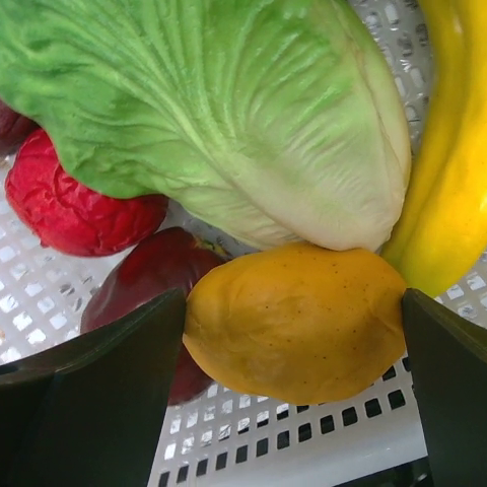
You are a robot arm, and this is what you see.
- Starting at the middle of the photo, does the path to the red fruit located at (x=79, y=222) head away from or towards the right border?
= away from
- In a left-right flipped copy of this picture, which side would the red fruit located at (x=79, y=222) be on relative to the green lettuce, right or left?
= right
